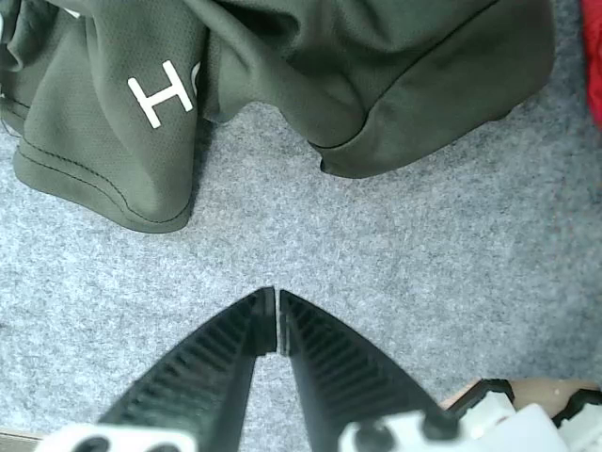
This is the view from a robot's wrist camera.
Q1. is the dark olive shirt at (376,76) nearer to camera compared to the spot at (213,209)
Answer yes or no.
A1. Yes

